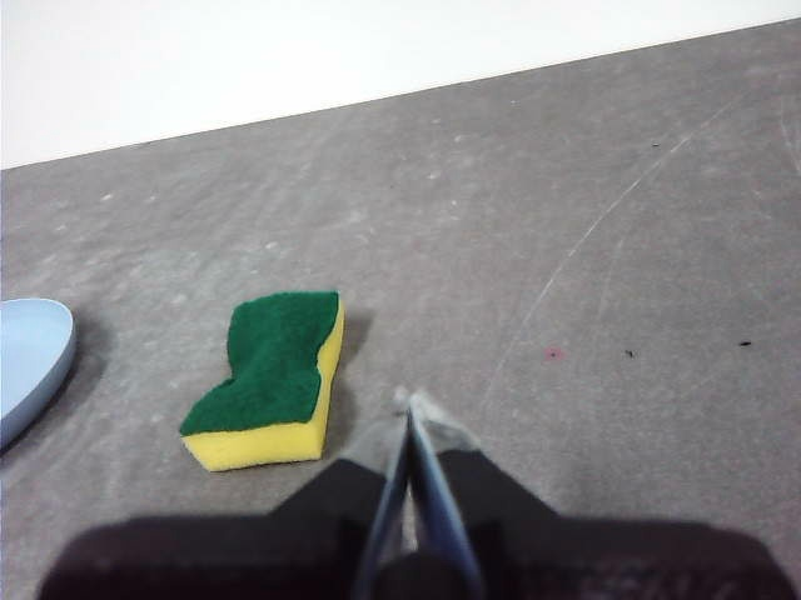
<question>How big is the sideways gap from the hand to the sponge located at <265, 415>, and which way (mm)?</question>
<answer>Lining my fingers up with the sponge located at <265, 415> takes a sideways move of 67 millimeters to the left.</answer>
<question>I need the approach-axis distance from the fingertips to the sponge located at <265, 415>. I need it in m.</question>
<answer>Measured along the approach axis, the fingertips are short of the sponge located at <265, 415> by 0.110 meters.</answer>
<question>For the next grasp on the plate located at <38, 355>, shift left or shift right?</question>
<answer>From the hand's current position, the plate located at <38, 355> is to the left.</answer>
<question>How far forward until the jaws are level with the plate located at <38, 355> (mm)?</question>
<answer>Along where the gripper points, the separation between its tips and the plate located at <38, 355> is 245 millimeters.</answer>
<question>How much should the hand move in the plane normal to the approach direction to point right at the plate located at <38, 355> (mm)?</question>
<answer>The sideways and vertical offset from the gripper's axis to the plate located at <38, 355> is 263 millimeters to the left and 111 millimeters down.</answer>
